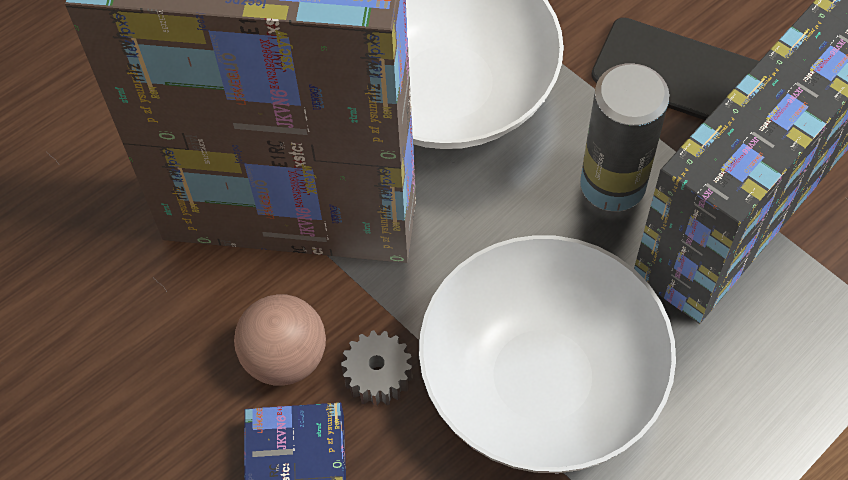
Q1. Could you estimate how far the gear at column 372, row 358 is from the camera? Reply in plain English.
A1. Looking through the camera, the gear at column 372, row 358 is about 0.975 m away.

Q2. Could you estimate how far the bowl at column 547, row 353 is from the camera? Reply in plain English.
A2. Looking through the camera, the bowl at column 547, row 353 is about 0.990 m away.

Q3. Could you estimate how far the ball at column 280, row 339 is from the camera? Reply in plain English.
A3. Looking through the camera, the ball at column 280, row 339 is about 0.935 m away.

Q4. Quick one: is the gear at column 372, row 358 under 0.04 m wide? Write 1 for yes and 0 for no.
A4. 0

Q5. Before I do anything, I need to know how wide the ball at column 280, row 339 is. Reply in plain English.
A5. To fit around the ball at column 280, row 339, the fingers should spread 0.064 m.

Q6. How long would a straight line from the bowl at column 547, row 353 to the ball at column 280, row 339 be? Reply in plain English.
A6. Measured point to point, the bowl at column 547, row 353 and the ball at column 280, row 339 are 0.202 m apart.

